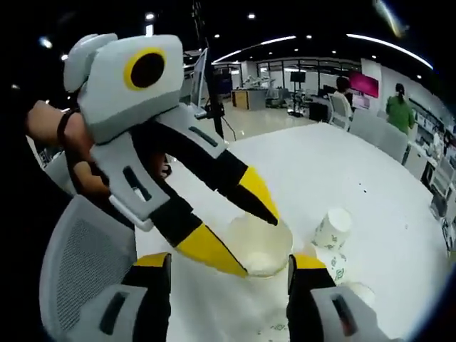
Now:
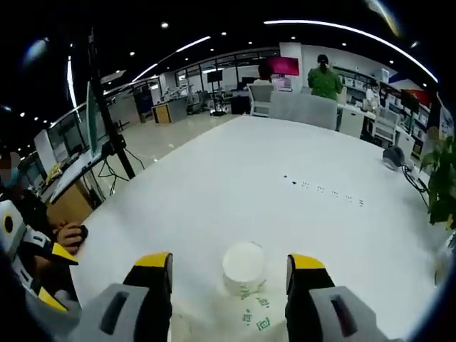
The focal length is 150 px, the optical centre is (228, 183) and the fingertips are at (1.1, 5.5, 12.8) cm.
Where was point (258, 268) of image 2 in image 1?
[348, 225]
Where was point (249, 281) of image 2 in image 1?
[342, 231]
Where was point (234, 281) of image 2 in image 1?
[333, 227]
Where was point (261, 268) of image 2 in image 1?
[349, 226]
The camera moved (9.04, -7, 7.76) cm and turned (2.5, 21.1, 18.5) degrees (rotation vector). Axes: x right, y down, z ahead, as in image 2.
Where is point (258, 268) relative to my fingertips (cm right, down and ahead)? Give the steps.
Match in image 1: (348, 225)
Lens distortion: too large to triangulate
Estimated depth ≈ 14.2 cm
Right of the camera ≈ 3.3 cm
Down from the camera ≈ 9.4 cm
Offset = (right, down, depth) − fingertips = (3.3, 9.4, 14.2) − (1.1, 5.5, 12.8) = (2.2, 3.9, 1.4) cm
Between the fingers? no
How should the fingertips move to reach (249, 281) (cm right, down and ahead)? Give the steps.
Match in image 1: (342, 231)
Lens distortion: too large to triangulate
Estimated depth ≈ 13.3 cm
Right of the camera ≈ 2.2 cm
Down from the camera ≈ 10.4 cm
Offset = (right, down, depth) − fingertips = (2.2, 10.4, 13.3) − (1.1, 5.5, 12.8) = (1.1, 4.9, 0.5) cm
Between the fingers? no
